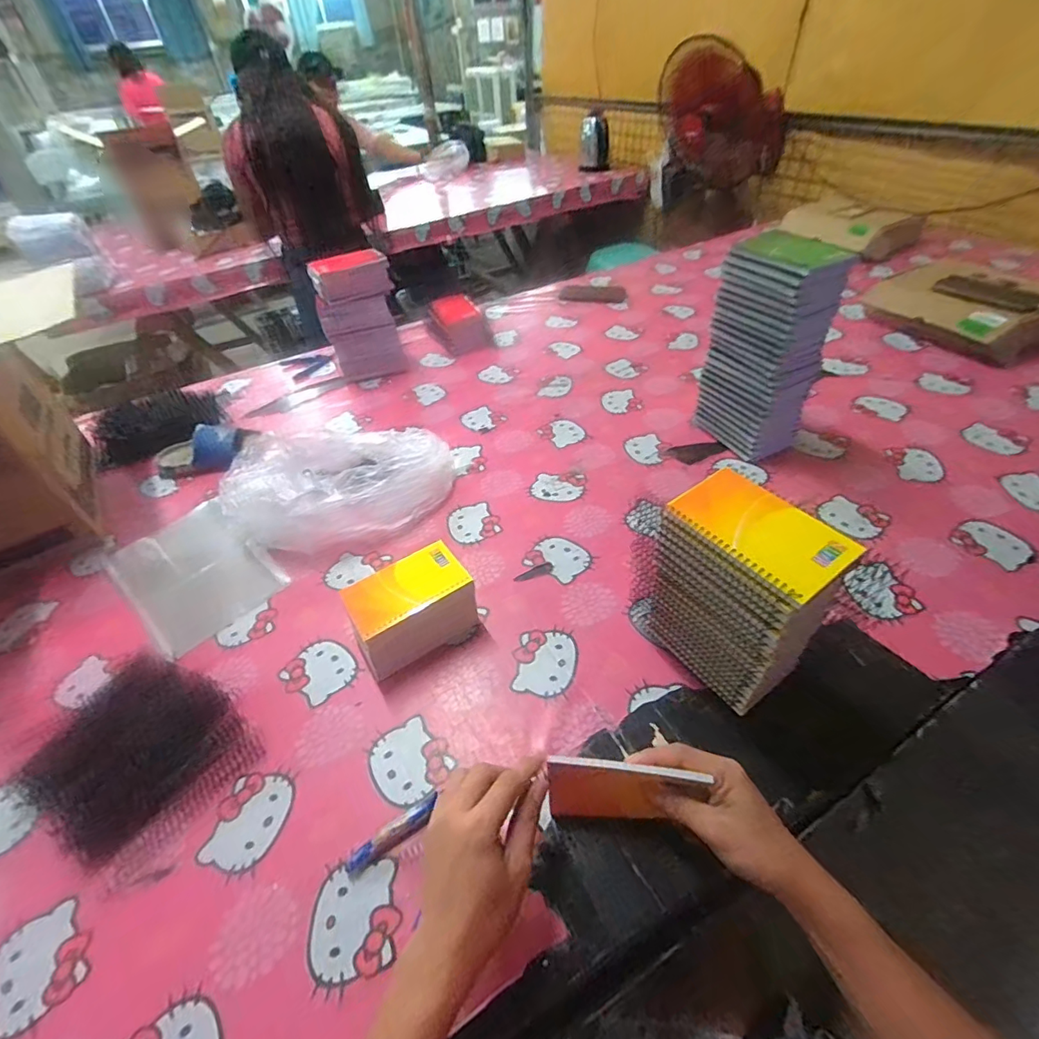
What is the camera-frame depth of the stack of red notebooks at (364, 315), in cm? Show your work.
Edges: (345, 254), (373, 379)
Physical size across the view ≈ 26.3 cm
Size in pixels = √((373 − 345)² + (379 − 254)²) = 128 px
Focal length ≈ 500 px
Distance from the camera = focal length × physical size ÷ size in pixels = 500 × 26.3 ÷ 128 = 102.7 cm
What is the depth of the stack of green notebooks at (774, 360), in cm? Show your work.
Edges: (799, 235), (731, 452)
Physical size across the view ≈ 32.5 cm
Size in pixels = √((799 − 731)² + (452 − 235)²) = 227 px
Distance from the camera = focal length × physical size ÷ size in pixels = 500 × 32.5 ÷ 227 = 71.6 cm
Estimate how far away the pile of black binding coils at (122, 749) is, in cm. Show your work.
Edges: (51, 834), (219, 684)
Physical size across the view ≈ 23.3 cm
Size in pixels = √((219 − 51)² + (834 − 684)²) = 225 px
Distance from the camera = focal length × physical size ÷ size in pixels = 500 × 23.3 ÷ 225 = 51.8 cm
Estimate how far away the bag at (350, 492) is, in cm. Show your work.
Edges: (218, 498), (455, 479)
Physical size across the view ≈ 35.0 cm
Size in pixels = √((455 − 218)² + (498 − 479)²) = 238 px
Distance from the camera = focal length × physical size ÷ size in pixels = 500 × 35.0 ÷ 238 = 73.5 cm
